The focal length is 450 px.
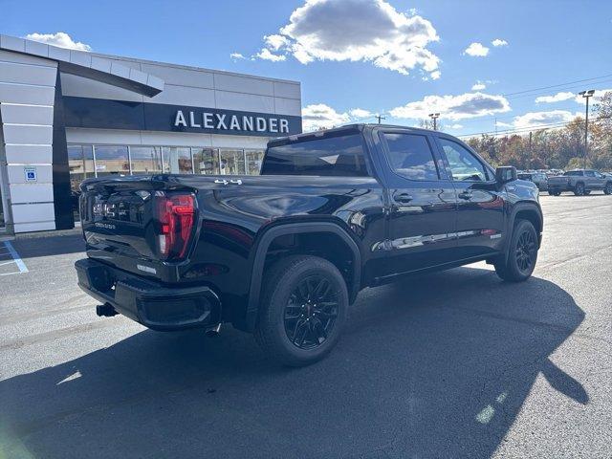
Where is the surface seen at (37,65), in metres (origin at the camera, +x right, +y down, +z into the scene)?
(-7.84, -4.79, 13.01)

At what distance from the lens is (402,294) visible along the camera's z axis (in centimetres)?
571

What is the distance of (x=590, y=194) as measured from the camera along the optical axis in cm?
3000

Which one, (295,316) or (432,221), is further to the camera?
(432,221)

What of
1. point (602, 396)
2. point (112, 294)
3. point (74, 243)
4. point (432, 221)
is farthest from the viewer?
point (74, 243)

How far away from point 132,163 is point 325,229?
587 inches

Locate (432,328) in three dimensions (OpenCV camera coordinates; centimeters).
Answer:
(123, 96, 432)

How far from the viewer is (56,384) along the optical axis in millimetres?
3328

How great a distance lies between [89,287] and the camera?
3693 mm

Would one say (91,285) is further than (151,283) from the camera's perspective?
Yes

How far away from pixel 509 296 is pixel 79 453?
4685 mm

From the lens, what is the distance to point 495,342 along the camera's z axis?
3889mm

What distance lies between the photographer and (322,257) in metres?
3.84

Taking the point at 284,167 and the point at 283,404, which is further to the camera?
the point at 284,167

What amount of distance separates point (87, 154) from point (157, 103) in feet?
10.3

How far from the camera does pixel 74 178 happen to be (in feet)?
50.2

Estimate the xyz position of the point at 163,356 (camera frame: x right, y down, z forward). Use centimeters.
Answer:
(-122, 109, 383)

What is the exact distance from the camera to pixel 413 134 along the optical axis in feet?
15.3

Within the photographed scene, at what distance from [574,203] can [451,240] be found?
66.7ft

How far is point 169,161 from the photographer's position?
17.7 meters

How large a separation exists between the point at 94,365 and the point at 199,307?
55.1 inches

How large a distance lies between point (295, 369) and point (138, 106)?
49.5 feet

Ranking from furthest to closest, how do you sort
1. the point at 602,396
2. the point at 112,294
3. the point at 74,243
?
the point at 74,243, the point at 112,294, the point at 602,396
